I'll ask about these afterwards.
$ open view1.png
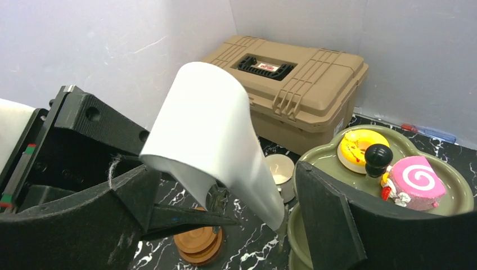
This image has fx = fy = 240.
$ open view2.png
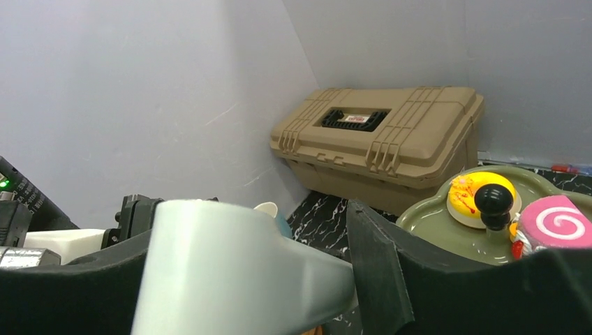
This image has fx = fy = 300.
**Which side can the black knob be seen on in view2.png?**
Right

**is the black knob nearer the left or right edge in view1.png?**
Right

